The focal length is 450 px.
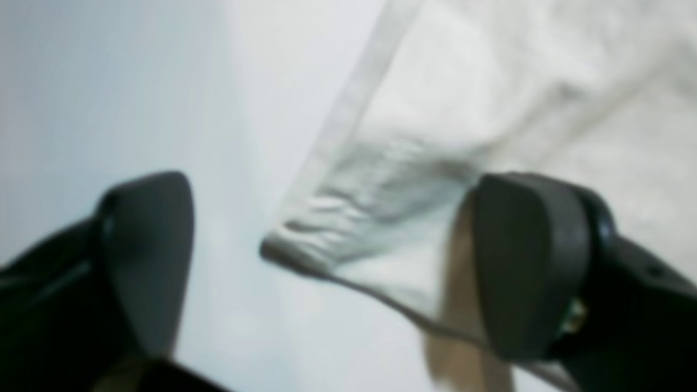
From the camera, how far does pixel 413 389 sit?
0.117 m

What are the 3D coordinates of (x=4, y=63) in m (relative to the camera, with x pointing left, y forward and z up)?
(0.104, 0.134, 0.040)

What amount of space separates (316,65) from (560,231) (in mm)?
80

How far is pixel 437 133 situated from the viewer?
116mm

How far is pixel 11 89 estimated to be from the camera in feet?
0.438

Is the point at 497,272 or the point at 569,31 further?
the point at 569,31

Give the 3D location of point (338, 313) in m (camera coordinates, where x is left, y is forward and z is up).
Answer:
(0.003, 0.120, -0.032)

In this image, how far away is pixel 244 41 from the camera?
0.415ft

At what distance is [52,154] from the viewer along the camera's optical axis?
131mm

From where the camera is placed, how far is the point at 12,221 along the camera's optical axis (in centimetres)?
13.1

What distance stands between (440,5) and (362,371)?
10.0 cm

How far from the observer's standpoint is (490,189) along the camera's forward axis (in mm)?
93

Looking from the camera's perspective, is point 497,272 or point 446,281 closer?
point 497,272

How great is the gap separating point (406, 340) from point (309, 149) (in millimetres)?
58

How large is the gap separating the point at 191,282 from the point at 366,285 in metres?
0.050

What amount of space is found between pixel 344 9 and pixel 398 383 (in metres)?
0.102

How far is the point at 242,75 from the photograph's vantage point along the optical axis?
126mm

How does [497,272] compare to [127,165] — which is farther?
[127,165]

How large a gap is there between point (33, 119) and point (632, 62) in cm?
16.6

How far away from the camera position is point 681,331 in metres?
0.059

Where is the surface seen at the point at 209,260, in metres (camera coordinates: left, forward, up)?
(0.040, 0.125, -0.019)
